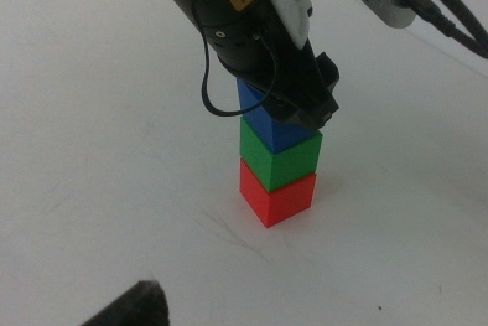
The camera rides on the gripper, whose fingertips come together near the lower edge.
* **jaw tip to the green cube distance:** 13.9 inches
